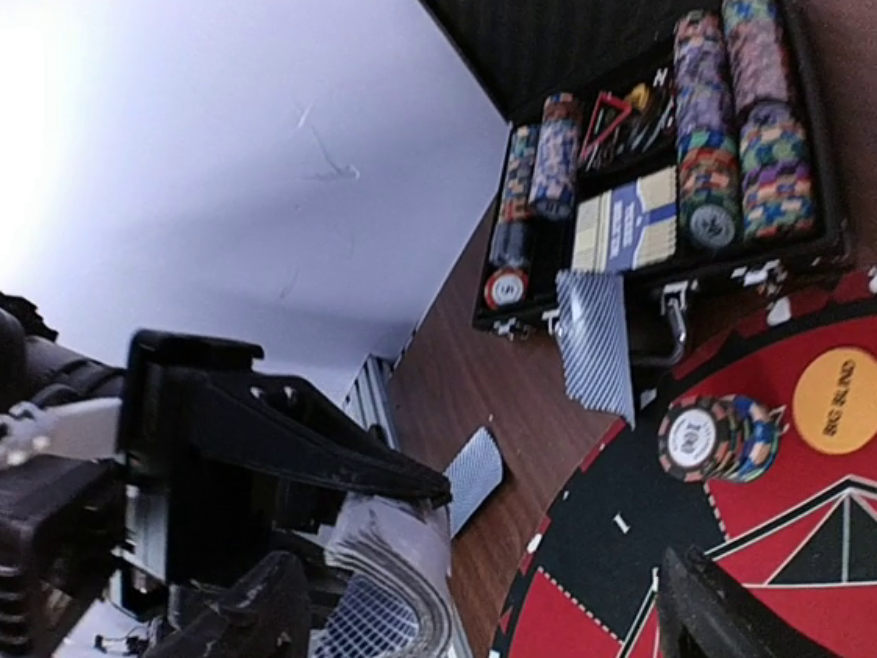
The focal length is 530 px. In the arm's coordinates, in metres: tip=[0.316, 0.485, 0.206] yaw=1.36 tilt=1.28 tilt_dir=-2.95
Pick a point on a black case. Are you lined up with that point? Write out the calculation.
Black case: pixel (547, 11)
Spot straight below the gripper: (819, 572)
Error right in the picture ≈ -0.009 m
Error up in the picture ≈ 0.431 m
Picture right, in the arm's axes = (cos(yaw), sin(yaw)) = (cos(1.36), sin(1.36)) = (0.209, 0.978)
Picture up, in the arm's axes = (-sin(yaw), cos(yaw)) = (-0.978, 0.209)
Move = error right × picture right + error up × picture up = -0.009 × (0.209, 0.978) + 0.431 × (-0.978, 0.209) = (-0.423, 0.081) m
New position = tip + move = (0.316, 0.485) + (-0.423, 0.081) = (-0.107, 0.566) m
Length of the move = √((-0.423)² + 0.081²) = 0.431 m
Lined up (within 0.02 m)? 0.431 ≥ 0.02, so no
